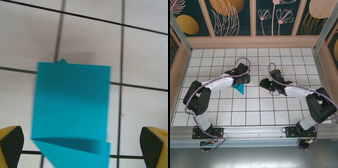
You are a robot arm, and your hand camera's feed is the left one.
Prompt: Horizontal alignment with the folded paper near (71, 101) requires moving which way, left or right?
Response: left

Prompt: How far ahead of your fingertips is the folded paper near (71, 101), counting only the way the gripper faces? No need to be exact.
Response: 0.08m

